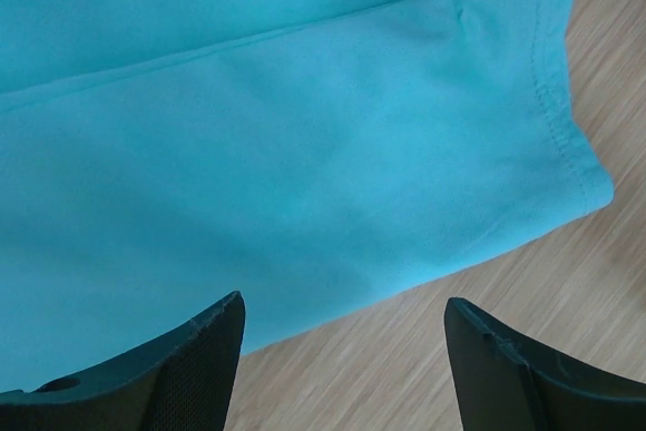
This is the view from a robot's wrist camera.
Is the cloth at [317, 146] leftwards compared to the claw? yes
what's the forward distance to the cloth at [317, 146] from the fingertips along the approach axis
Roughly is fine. 7 cm or so.
